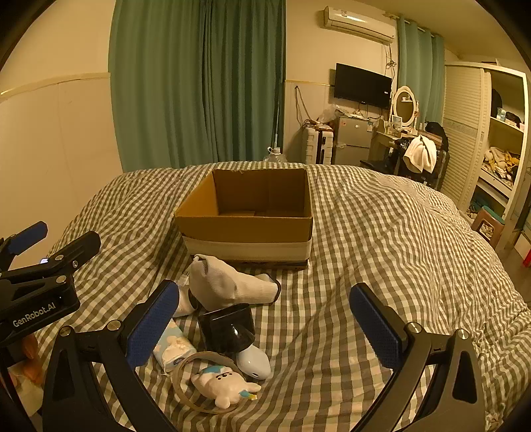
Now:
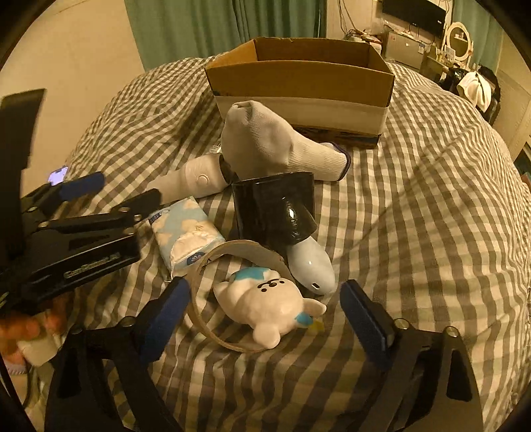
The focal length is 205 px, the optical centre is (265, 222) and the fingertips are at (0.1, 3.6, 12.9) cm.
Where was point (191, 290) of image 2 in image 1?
[177, 379]
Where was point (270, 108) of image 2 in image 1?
[221, 257]
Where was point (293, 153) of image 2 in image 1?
[237, 291]
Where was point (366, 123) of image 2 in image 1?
[295, 254]
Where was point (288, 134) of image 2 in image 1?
[233, 279]
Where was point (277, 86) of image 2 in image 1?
[227, 233]
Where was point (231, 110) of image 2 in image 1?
[193, 262]
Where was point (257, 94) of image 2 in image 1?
[213, 239]
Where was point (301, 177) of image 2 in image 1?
[241, 310]
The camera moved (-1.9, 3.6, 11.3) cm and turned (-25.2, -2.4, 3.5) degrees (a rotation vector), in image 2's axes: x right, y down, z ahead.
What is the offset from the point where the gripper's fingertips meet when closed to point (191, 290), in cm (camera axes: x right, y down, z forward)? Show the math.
Match in image 1: (177, 379)
Lens distortion: too large to triangulate
Depth ≈ 11.5 cm
Right of the camera ≈ -4.5 cm
Down from the camera ≈ 4.2 cm
Offset = (right, down, depth) - fingertips = (-4.5, 4.2, 11.5) - (0.1, 3.6, 12.9) = (-4.6, 0.6, -1.4) cm
Would the fingertips close on that exact spot? maybe
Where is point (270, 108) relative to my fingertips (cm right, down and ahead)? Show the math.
Match in image 1: (221, 257)
Lens distortion: too large to triangulate
Depth ≈ 21.5 cm
Right of the camera ≈ 0.7 cm
Down from the camera ≈ -13.4 cm
Offset = (right, down, depth) - fingertips = (0.7, -13.4, 21.5) - (0.1, 3.6, 12.9) = (0.6, -17.0, 8.6) cm
Would the fingertips close on that exact spot? no
